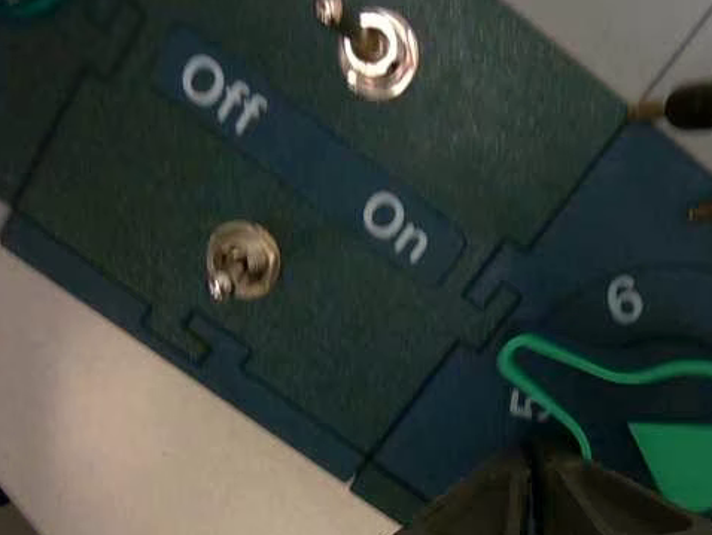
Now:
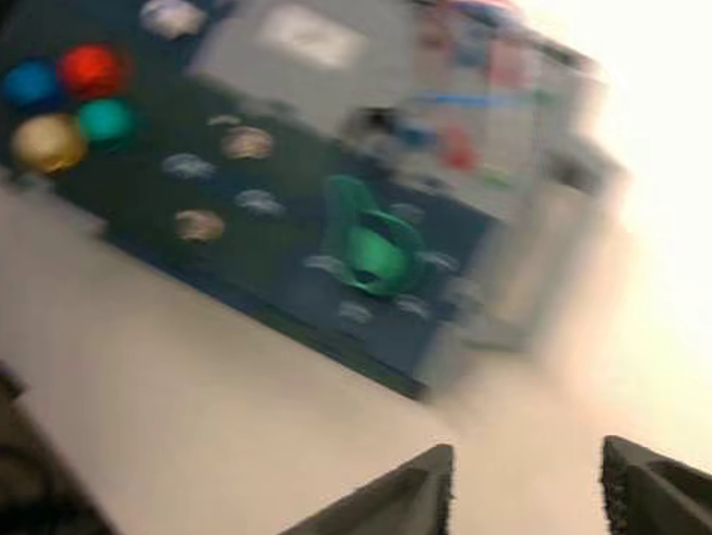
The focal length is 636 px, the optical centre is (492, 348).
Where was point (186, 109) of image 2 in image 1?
out of view
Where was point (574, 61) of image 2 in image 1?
out of view
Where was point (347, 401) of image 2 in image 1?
hidden
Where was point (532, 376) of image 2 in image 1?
out of view
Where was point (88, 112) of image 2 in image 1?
out of view
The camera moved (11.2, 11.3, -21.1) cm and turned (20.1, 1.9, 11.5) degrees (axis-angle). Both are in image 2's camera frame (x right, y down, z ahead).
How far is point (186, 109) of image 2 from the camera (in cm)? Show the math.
Match in image 1: out of view, so can't triangulate
Depth ≈ 35.6 cm
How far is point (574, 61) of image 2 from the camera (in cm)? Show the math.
Match in image 1: out of view, so can't triangulate
Depth ≈ 36.9 cm
